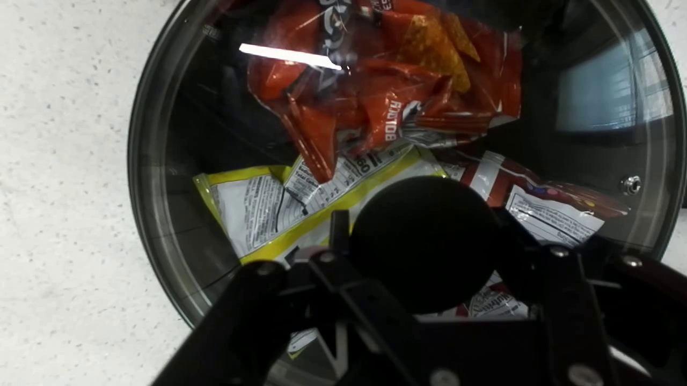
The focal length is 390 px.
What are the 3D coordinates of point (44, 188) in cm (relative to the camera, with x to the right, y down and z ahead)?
(-20.2, 0.0, 26.1)

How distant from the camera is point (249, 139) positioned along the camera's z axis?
248 mm

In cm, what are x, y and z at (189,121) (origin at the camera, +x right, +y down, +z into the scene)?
(-9.1, -3.9, 22.7)

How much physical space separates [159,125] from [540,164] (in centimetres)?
23.1

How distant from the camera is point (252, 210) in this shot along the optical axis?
8.58 inches

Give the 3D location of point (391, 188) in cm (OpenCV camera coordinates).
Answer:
(1.7, 0.0, 14.7)

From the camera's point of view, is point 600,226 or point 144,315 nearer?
point 600,226

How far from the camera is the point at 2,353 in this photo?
0.974 feet

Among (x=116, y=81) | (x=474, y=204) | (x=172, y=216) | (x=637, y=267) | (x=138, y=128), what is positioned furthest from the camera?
(x=116, y=81)

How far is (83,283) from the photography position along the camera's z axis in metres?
0.283

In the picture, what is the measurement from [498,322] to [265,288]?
0.195ft

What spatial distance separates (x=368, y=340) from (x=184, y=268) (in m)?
0.172

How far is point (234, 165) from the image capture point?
250 millimetres

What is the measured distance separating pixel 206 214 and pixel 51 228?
115 mm

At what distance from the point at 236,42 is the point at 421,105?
10.5 cm

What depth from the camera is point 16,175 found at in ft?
0.847

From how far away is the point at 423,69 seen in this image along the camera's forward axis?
7.79 inches

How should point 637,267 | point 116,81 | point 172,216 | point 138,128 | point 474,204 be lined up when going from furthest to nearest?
point 116,81 → point 172,216 → point 138,128 → point 474,204 → point 637,267

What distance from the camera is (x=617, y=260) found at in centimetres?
11.5

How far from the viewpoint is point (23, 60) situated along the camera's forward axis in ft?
0.781

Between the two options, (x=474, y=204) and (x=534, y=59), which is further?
(x=534, y=59)

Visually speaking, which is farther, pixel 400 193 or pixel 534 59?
pixel 534 59
